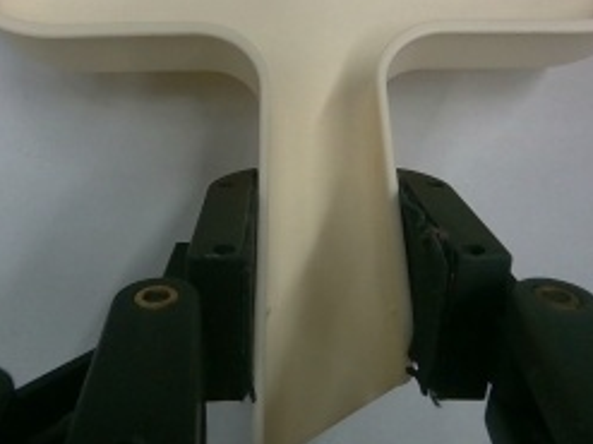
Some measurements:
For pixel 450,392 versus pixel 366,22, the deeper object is pixel 366,22.
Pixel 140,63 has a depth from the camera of 109 mm.
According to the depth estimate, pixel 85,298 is 136 mm from the camera.
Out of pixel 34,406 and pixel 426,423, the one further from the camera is pixel 426,423.
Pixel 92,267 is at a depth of 137 mm.
